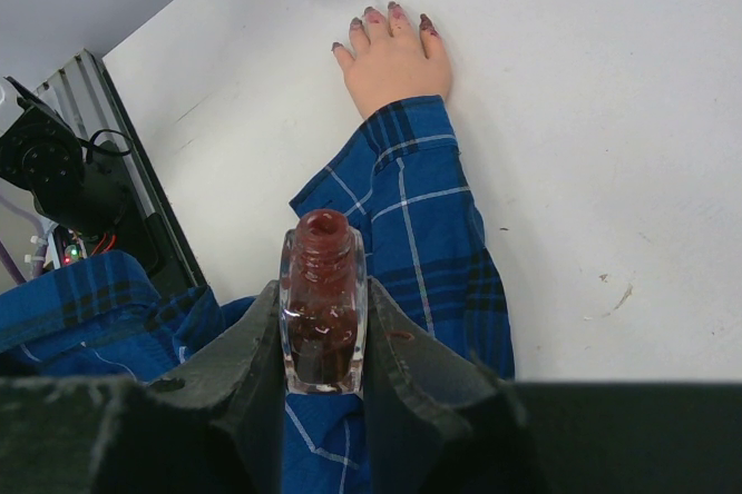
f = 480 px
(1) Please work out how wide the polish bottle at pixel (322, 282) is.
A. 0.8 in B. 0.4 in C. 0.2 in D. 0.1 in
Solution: A.
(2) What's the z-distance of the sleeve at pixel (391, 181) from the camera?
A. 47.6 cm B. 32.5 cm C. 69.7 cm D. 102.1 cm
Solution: B.
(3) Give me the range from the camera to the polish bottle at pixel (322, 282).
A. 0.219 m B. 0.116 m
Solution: B.
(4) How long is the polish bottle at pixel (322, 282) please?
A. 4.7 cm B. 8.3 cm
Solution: A.
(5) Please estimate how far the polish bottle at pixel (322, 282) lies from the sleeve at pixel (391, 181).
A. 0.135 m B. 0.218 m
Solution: B.
